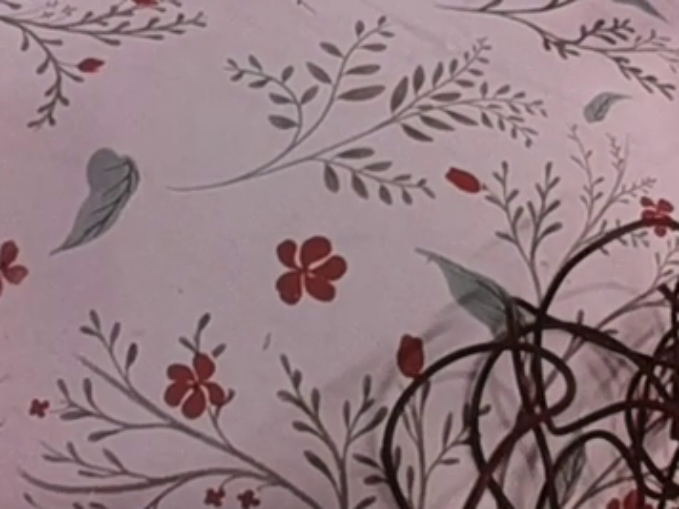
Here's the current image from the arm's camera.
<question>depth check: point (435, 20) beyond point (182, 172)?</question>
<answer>Yes</answer>
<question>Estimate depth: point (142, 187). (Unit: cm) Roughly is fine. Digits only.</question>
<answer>14</answer>
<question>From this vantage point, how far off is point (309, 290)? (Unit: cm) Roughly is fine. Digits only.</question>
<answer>14</answer>
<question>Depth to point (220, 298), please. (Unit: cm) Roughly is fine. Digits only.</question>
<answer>14</answer>
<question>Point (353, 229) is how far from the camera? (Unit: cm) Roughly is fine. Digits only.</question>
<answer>15</answer>
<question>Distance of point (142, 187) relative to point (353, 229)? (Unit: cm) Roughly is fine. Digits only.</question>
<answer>5</answer>
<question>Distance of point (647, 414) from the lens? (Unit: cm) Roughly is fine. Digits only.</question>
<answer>15</answer>
